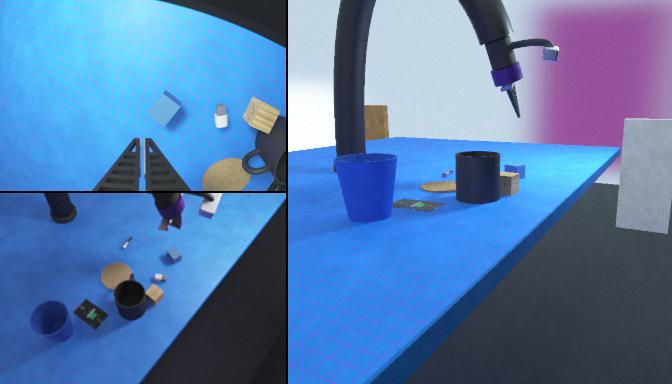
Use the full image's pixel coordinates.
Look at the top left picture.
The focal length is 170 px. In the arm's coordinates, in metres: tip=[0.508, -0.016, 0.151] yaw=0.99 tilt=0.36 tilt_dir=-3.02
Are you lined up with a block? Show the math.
Block: at (164, 108)
Going straight down, the gripper lands at: (161, 105)
Error right in the image: about 0.006 m
Error up in the image: about -0.005 m
Image right, in the arm's axes = (cos(yaw), sin(yaw)) = (cos(0.99), sin(0.99)) = (0.549, 0.836)
Image up, in the arm's axes = (-sin(yaw), cos(yaw)) = (-0.836, 0.549)
Move = error right * image right + error up * image up = 0.006 * (0.549, 0.836) + (-0.005) * (-0.836, 0.549) = (0.007, 0.002) m
Target = tip + move = (0.508, -0.016) + (0.007, 0.002) = (0.515, -0.014) m
Distance to move = sqrt(0.007^2 + 0.002^2) = 0.007 m
Lined up (within 0.02 m)? 0.007 < 0.02, so yes
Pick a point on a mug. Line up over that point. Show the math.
Mug: at (276, 145)
Going straight down, the gripper lands at: (161, 105)
Error right in the image: about 0.166 m
Error up in the image: about -0.038 m
Image right, in the arm's axes = (cos(yaw), sin(yaw)) = (cos(0.99), sin(0.99)) = (0.549, 0.836)
Image up, in the arm's axes = (-sin(yaw), cos(yaw)) = (-0.836, 0.549)
Move = error right * image right + error up * image up = 0.166 * (0.549, 0.836) + (-0.038) * (-0.836, 0.549) = (0.123, 0.118) m
Target = tip + move = (0.508, -0.016) + (0.123, 0.118) = (0.631, 0.102) m
Distance to move = sqrt(0.123^2 + 0.118^2) = 0.170 m
Lined up already (within 0.02 m)? 0.170 >= 0.02, so no
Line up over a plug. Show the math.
Plug: at (221, 116)
Going straight down, the gripper lands at: (161, 105)
Error right in the image: about 0.088 m
Error up in the image: about -0.014 m
Image right, in the arm's axes = (cos(yaw), sin(yaw)) = (cos(0.99), sin(0.99)) = (0.549, 0.836)
Image up, in the arm's axes = (-sin(yaw), cos(yaw)) = (-0.836, 0.549)
Move = error right * image right + error up * image up = 0.088 * (0.549, 0.836) + (-0.014) * (-0.836, 0.549) = (0.060, 0.066) m
Target = tip + move = (0.508, -0.016) + (0.060, 0.066) = (0.568, 0.050) m
Distance to move = sqrt(0.060^2 + 0.066^2) = 0.089 m
Lined up already (within 0.02 m)? 0.089 >= 0.02, so no
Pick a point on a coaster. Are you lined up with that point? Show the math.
Coaster: at (225, 178)
Going straight down, the gripper lands at: (161, 105)
Error right in the image: about 0.125 m
Error up in the image: about -0.137 m
Image right, in the arm's axes = (cos(yaw), sin(yaw)) = (cos(0.99), sin(0.99)) = (0.549, 0.836)
Image up, in the arm's axes = (-sin(yaw), cos(yaw)) = (-0.836, 0.549)
Move = error right * image right + error up * image up = 0.125 * (0.549, 0.836) + (-0.137) * (-0.836, 0.549) = (0.183, 0.029) m
Target = tip + move = (0.508, -0.016) + (0.183, 0.029) = (0.691, 0.013) m
Distance to move = sqrt(0.183^2 + 0.029^2) = 0.185 m
Lined up (within 0.02 m)? 0.185 >= 0.02, so no
